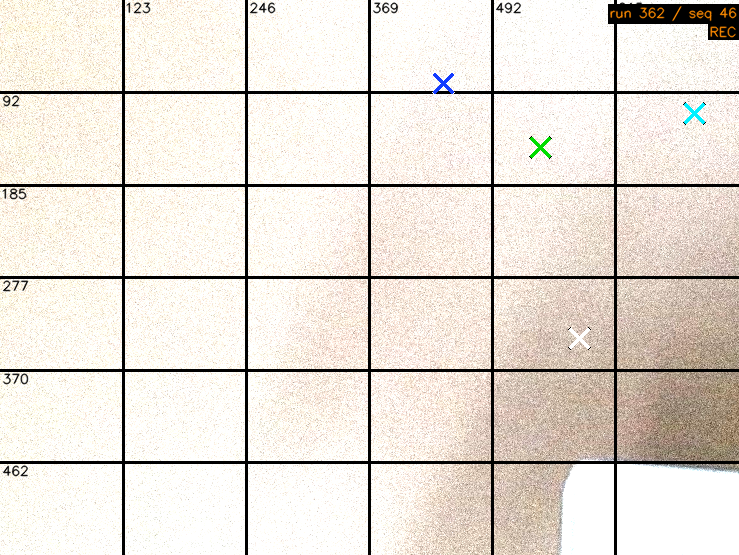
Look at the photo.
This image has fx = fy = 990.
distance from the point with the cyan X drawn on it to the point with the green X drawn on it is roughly 6.6 cm
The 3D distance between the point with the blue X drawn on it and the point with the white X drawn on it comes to 12.7 cm.
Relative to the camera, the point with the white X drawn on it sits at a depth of 43.5 cm.
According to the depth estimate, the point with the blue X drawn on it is 42.4 cm from the camera.
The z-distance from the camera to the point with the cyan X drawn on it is 39.7 cm.
